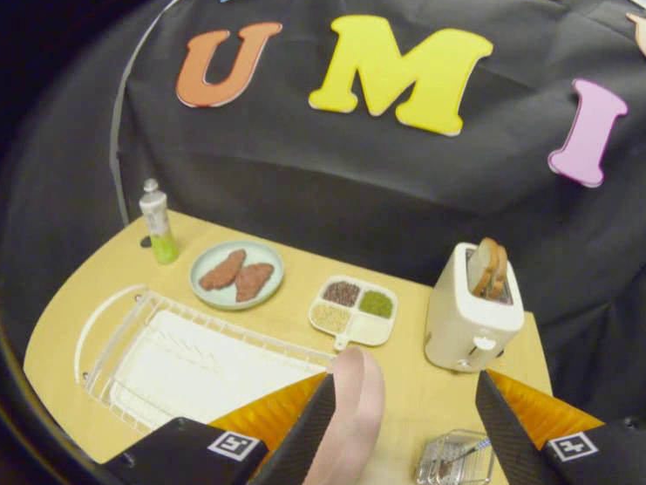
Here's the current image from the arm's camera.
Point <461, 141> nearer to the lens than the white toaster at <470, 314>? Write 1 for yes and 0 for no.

0

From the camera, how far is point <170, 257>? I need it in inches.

23.3 inches from the camera.

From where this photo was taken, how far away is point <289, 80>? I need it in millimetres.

Point <289, 80> sits about 544 millimetres away.

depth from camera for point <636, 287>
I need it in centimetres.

Estimated at 41.3 centimetres.

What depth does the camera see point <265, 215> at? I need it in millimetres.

Somewhere near 749 millimetres.

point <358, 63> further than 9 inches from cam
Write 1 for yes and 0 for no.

1

